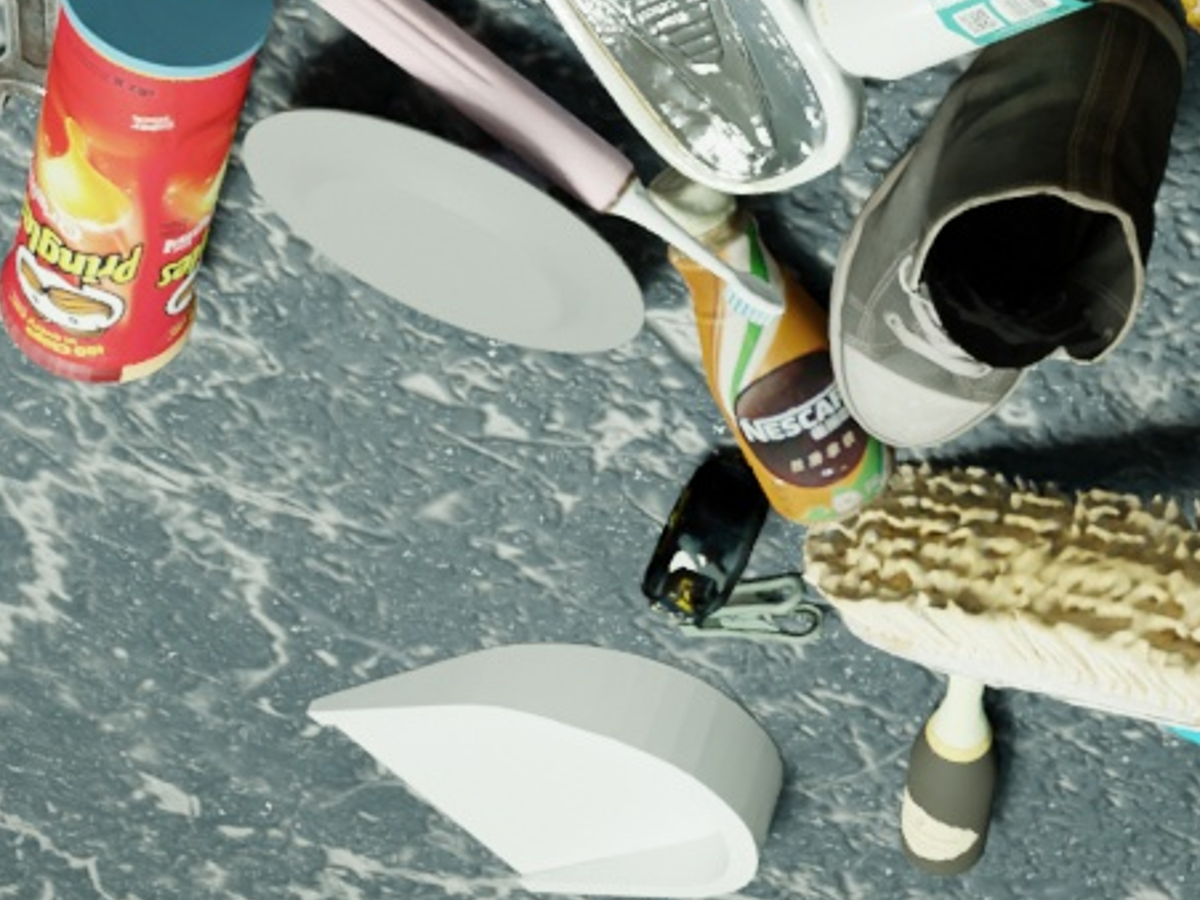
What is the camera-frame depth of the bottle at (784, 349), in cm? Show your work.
Opposite edges: (667, 171), (829, 519)
Real span parallel to the image plane ≈ 15.9 cm
Apparent span = √((829 − 667)² + (519 − 171)²) = 384 px
Focal length ≈ 2440 px
Depth = focal length × real span / apparent span = 2440 × 15.9 / 384 = 101.0 cm
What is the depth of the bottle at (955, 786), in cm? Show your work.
Opposite edges: (970, 678), (937, 872)
Real span parallel to the image plane ≈ 9.7 cm
Apparent span = √((970 − 937)² + (872 − 678)²) = 197 px
Depth = focal length × real span / apparent span = 2440 × 9.7 / 197 = 120.1 cm
